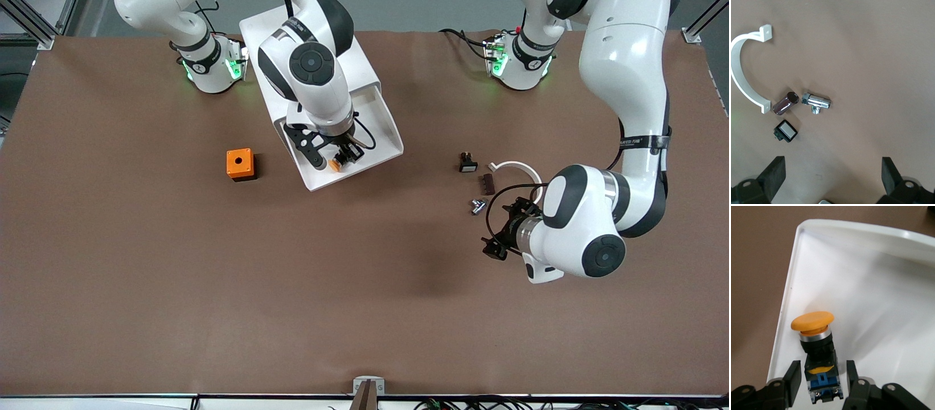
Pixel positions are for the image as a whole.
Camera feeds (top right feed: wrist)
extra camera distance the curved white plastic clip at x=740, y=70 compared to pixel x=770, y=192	10 inches
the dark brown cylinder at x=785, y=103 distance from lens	14 inches
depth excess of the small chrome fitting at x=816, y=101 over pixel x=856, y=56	2 inches
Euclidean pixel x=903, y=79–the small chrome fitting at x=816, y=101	7 inches
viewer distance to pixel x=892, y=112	12 inches
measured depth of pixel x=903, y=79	11 inches
